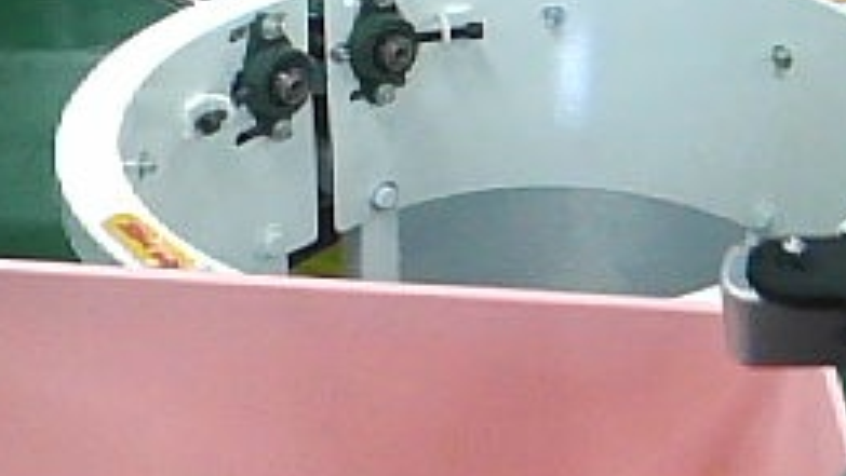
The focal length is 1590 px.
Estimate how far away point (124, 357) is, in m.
0.50
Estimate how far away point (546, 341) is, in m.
0.51
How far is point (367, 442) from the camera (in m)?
0.53
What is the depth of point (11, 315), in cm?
48.6
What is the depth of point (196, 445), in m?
0.52
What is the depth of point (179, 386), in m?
0.51
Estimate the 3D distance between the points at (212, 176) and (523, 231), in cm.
129.4
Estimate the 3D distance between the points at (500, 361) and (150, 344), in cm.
11.1
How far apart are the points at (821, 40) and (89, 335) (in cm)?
85.8
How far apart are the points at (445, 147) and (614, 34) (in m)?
0.18
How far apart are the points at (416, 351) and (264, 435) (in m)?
0.06
